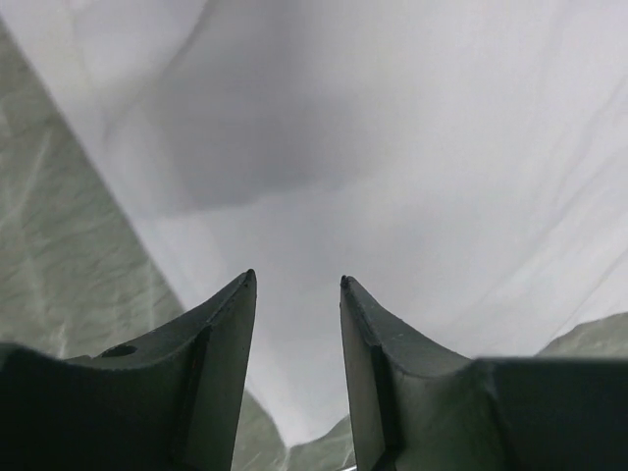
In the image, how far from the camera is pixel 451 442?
41 mm

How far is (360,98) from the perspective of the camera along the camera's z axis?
0.169 meters

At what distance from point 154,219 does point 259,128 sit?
64 mm

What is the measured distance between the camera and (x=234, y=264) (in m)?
0.201

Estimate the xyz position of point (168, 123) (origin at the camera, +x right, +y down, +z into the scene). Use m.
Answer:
(-0.059, -0.047, 0.155)

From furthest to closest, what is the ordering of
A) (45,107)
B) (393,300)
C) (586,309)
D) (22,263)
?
(586,309), (393,300), (22,263), (45,107)

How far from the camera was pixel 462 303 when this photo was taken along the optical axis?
0.861 ft

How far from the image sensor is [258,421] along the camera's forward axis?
282 millimetres

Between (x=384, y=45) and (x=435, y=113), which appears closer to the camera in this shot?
(x=384, y=45)

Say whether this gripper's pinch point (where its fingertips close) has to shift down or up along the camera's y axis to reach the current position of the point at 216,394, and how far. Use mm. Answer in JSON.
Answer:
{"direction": "down", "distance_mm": 20}

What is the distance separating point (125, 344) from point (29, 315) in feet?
0.481

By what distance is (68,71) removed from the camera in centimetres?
13.7

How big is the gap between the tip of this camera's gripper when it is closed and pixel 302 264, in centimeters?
6.2

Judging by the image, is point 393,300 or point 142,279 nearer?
point 142,279

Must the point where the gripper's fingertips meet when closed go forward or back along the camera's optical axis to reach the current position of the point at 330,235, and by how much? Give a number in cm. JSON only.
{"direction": "forward", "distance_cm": 5.6}

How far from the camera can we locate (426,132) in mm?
185

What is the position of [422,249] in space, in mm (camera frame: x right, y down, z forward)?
(65, 7, 226)

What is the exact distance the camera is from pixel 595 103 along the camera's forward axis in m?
0.199

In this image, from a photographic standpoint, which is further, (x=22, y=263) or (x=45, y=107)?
(x=22, y=263)

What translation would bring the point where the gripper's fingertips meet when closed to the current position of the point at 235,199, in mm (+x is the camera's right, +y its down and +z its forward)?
(-31, -36, 31)

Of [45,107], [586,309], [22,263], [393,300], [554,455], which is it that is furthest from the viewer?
[586,309]

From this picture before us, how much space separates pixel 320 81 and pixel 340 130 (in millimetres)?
24

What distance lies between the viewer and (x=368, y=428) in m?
0.076

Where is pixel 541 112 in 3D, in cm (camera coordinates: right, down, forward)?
(11.7, -6.4, 19.4)

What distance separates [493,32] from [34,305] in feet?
0.814

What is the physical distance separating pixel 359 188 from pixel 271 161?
47mm

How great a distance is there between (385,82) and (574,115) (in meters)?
0.111
